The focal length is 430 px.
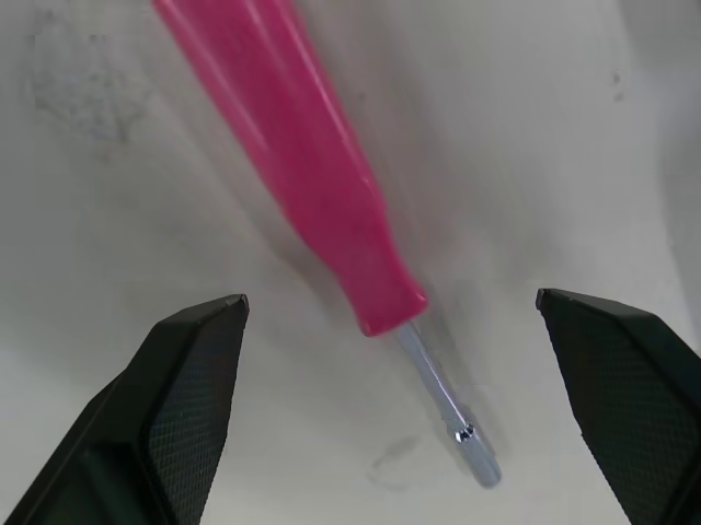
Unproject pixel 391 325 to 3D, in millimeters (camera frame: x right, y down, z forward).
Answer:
(10, 15, 107)

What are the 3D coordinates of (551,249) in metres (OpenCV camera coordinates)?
(0.057, -0.005, 0.120)

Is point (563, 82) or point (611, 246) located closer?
point (563, 82)

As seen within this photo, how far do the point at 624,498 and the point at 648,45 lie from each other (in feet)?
0.305

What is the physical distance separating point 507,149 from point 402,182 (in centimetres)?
2.7

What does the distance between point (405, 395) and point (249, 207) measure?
0.078 m

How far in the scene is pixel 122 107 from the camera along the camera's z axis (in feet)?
0.292

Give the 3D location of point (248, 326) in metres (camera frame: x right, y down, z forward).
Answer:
(-0.027, 0.016, 0.114)

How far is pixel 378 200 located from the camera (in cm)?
9.4

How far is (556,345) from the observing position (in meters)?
0.096

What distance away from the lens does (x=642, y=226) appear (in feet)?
0.393

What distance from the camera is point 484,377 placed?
0.455 feet

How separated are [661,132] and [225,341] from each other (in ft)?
0.377

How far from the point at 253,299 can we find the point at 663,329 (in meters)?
0.088

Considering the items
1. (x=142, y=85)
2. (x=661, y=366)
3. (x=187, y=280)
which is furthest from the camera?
(x=187, y=280)

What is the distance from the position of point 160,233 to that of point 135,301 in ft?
0.066

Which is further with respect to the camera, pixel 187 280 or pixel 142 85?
pixel 187 280

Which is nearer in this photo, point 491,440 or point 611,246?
point 611,246

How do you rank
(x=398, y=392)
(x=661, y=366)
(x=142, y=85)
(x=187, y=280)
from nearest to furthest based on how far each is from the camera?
(x=661, y=366), (x=142, y=85), (x=187, y=280), (x=398, y=392)

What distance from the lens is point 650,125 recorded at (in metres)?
0.103

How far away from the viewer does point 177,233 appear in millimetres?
102

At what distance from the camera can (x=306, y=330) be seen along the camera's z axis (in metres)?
0.117

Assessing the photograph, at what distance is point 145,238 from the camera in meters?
0.102
